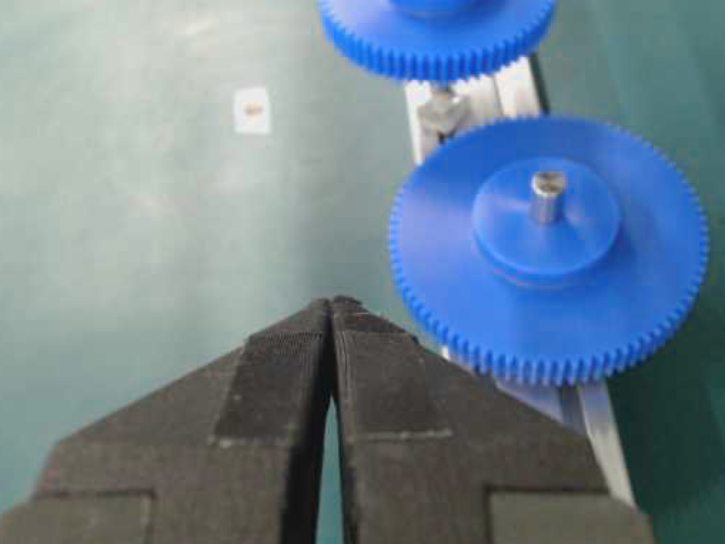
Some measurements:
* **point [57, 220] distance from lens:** 445 millimetres.
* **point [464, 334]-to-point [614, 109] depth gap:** 114 millimetres.
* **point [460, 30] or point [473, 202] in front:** Point [460, 30].
